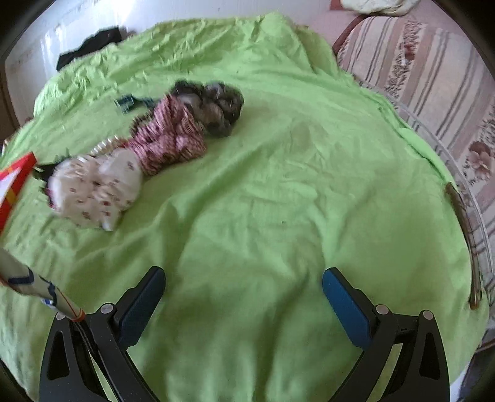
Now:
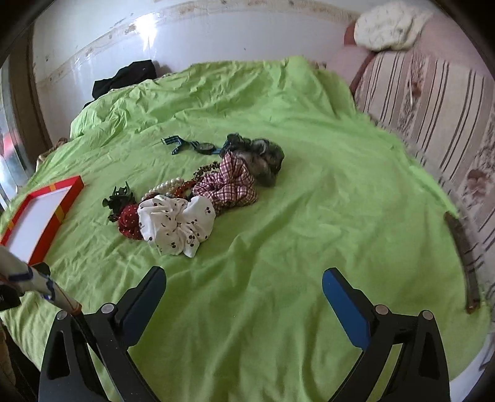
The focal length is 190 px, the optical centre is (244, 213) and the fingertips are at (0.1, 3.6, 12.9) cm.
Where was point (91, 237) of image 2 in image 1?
[31, 217]
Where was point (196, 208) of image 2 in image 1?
[115, 165]
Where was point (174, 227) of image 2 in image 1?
[89, 191]
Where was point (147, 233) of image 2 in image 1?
[57, 202]
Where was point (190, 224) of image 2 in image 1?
[107, 186]
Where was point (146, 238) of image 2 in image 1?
[57, 209]
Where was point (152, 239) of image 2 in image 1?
[61, 209]
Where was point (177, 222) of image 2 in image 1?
[95, 186]
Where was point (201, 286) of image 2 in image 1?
[116, 271]
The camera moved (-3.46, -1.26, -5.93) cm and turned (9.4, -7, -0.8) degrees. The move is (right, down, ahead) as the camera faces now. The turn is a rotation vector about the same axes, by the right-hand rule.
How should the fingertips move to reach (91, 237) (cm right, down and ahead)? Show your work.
Same point in image 1: (31, 217)
Lens distortion: too large to triangulate
Estimated depth ≈ 21.8 cm
Right of the camera ≈ -23.3 cm
Down from the camera ≈ 3.7 cm
Offset = (right, down, depth) - fingertips = (-23.3, 3.7, 21.8) - (0.1, 3.6, 12.9) = (-23.4, 0.1, 8.9) cm
Between the fingers? no
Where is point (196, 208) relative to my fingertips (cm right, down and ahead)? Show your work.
Same point in image 1: (115, 165)
Lens distortion: too large to triangulate
Estimated depth ≈ 19.6 cm
Right of the camera = (x - centre x) · depth / focal length = (196 - 244) · 19.6 / 190 = -5.0 cm
Down from the camera = (y - centre y) · depth / focal length = (208 - 213) · 19.6 / 190 = -0.5 cm
Offset = (right, down, depth) - fingertips = (-5.0, -0.5, 19.6) - (0.1, 3.6, 12.9) = (-5.1, -4.1, 6.7) cm
Between the fingers? no
